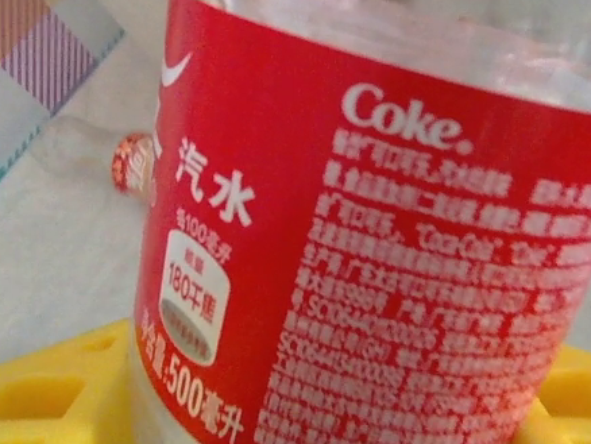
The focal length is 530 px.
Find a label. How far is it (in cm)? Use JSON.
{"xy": [377, 238], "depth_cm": 4.9}
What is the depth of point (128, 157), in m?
0.470
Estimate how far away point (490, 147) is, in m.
0.047
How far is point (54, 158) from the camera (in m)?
0.523
